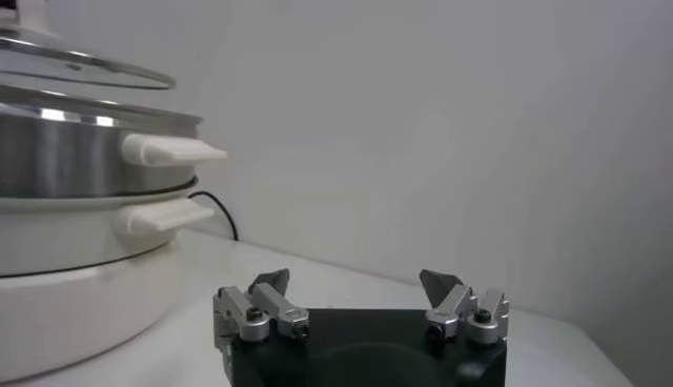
### Estimate the distance from the camera to the spot at (93, 271). Reply in plain English.
Along the camera's viewing axis, the spot at (93, 271) is 27.0 cm out.

### How far do you reckon the spot at (556, 165) is from the spot at (311, 355)? Reply in plain English.
Between the spot at (556, 165) and the spot at (311, 355), the distance is 52.4 cm.

### From this vantage point, how far off is the spot at (556, 165)? Reply in plain English.
The range from the camera to the spot at (556, 165) is 51.7 cm.

### I'd like the distance from the camera to the spot at (472, 154). Reply in plain English.
The distance from the camera to the spot at (472, 154) comes out to 54.5 cm.

### which is nearer, the spot at (204, 243) or the spot at (311, 355)
Reply in plain English.
Checking the spot at (204, 243) against the spot at (311, 355), the one with less depth is the spot at (311, 355).

### What is the true 3D distance from the spot at (304, 28) to the spot at (549, 97)? Reply in plain English.
In the real scene, the spot at (304, 28) and the spot at (549, 97) are separated by 40.5 cm, point to point.

